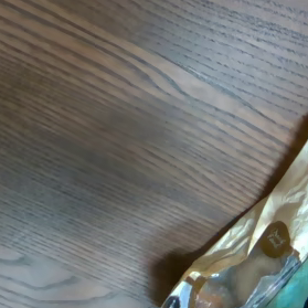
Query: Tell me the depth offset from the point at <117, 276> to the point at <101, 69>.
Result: -34mm
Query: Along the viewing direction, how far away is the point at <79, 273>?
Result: 253mm
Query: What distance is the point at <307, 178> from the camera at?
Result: 220mm
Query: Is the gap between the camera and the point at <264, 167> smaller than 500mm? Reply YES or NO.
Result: YES
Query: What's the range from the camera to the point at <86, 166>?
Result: 235mm
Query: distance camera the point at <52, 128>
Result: 227mm
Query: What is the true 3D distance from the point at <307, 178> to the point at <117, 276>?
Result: 144mm
